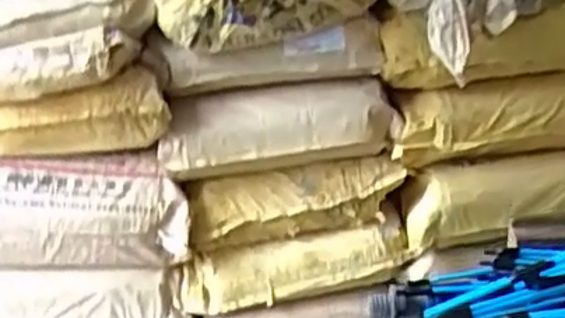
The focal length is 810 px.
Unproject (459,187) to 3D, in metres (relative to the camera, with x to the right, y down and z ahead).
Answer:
(0.319, 0.050, 1.441)

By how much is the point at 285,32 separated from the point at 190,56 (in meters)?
0.160

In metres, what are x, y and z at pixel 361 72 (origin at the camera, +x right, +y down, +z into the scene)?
(0.137, -0.149, 1.403)

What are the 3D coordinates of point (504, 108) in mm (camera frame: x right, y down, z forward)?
(392, -89, 1412)

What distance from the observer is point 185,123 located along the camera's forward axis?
1350 millimetres

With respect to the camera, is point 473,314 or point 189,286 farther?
point 189,286

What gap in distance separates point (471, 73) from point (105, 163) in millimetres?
637

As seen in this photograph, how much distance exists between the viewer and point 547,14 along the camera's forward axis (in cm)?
139.1

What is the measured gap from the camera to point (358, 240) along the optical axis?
145.7cm

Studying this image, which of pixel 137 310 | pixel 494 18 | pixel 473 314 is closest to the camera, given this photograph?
pixel 473 314

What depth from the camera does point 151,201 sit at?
4.586ft

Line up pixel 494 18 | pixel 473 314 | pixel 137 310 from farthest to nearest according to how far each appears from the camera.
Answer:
1. pixel 137 310
2. pixel 494 18
3. pixel 473 314

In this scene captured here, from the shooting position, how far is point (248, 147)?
1.387 metres

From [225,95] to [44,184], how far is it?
0.329 meters

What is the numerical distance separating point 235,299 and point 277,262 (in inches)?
3.98

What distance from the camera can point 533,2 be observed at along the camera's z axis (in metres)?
1.388

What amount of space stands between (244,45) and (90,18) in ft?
0.781

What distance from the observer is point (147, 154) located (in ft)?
4.500

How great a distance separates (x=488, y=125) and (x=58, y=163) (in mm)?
726

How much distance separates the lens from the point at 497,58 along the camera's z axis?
1.351 metres

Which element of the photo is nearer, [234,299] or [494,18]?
[494,18]

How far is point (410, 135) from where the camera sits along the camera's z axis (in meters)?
1.381

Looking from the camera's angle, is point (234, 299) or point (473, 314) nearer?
point (473, 314)
